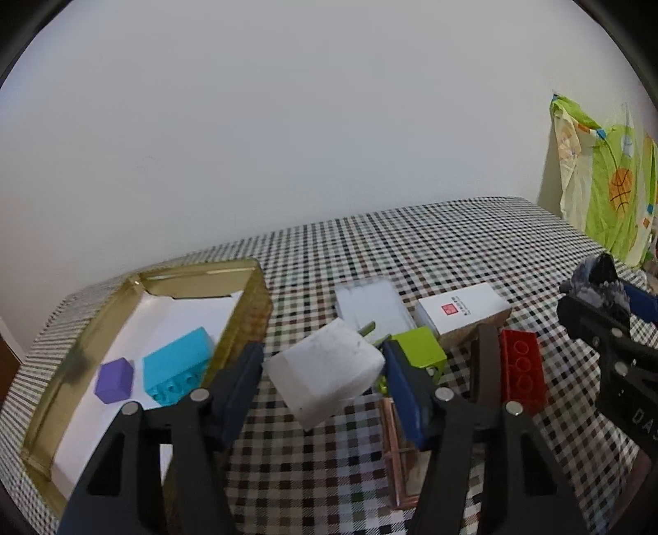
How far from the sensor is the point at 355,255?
1.052 feet

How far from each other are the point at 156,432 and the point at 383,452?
0.402ft

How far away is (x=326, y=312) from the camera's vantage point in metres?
0.240

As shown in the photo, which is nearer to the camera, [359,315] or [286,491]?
[286,491]

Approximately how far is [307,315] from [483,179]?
0.461m

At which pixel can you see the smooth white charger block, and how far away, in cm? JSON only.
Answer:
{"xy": [325, 375], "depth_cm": 10.8}

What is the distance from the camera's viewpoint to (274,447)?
13.8 centimetres

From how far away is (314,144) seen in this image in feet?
1.181

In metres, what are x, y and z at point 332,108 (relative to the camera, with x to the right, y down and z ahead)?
(0.012, -0.272, 0.327)

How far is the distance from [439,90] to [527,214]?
288 millimetres

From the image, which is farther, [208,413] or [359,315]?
[359,315]

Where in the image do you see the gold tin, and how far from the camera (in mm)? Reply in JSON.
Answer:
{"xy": [243, 325], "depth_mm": 190}

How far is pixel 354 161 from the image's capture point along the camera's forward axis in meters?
0.384

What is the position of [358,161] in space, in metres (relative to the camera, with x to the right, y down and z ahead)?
(0.056, -0.202, 0.384)

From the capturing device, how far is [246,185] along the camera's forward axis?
1.256ft

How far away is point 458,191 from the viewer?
43.1 cm

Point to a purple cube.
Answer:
(114, 379)

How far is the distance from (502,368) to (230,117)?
0.448 m

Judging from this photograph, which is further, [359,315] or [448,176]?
[448,176]

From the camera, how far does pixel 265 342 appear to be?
220 millimetres

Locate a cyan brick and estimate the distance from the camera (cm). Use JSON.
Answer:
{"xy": [177, 371], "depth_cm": 15.6}
